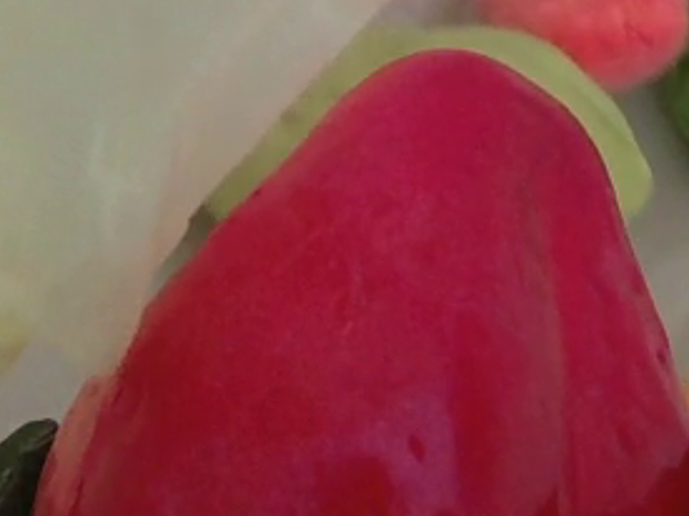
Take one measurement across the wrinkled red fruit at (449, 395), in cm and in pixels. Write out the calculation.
True span ≈ 5.2 cm
Opposite edges: (83, 395), (680, 395)
Apparent span = 680 - 83 = 597 px
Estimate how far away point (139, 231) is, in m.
0.170
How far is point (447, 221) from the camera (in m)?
0.083
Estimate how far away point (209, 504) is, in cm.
7.0
